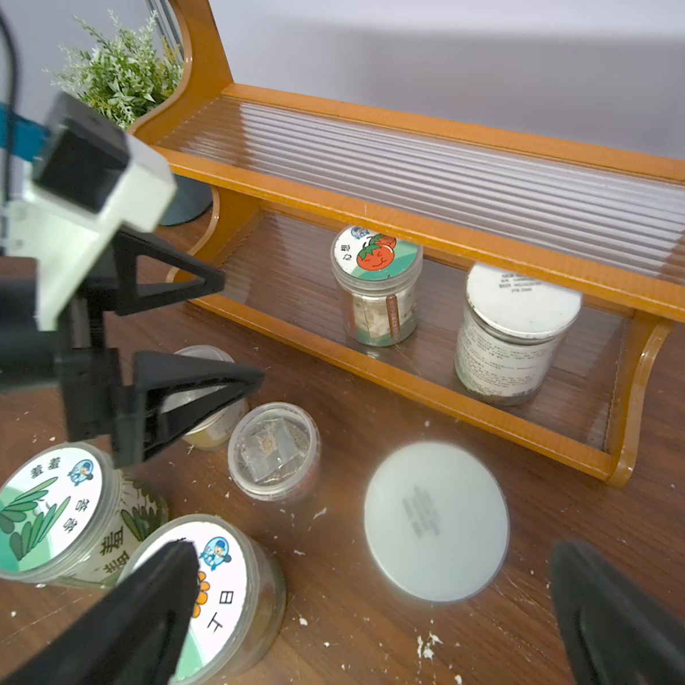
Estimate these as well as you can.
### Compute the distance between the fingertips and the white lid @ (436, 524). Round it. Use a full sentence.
The distance from the fingertips to the white lid @ (436, 524) is 15 centimeters.

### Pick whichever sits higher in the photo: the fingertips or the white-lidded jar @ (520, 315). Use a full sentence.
The white-lidded jar @ (520, 315) is higher in the photo.

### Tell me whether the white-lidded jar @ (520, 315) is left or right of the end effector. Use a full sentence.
In the photo, the white-lidded jar @ (520, 315) is found to the right of the gripper.

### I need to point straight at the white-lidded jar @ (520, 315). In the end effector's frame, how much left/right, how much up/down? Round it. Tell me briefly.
It's 12 centimeters to the right and 2 centimeters down.

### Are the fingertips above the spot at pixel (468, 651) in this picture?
Yes.

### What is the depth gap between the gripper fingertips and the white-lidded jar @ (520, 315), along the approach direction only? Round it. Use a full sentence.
The axial distance from the jaws to the white-lidded jar @ (520, 315) is 20 centimeters.

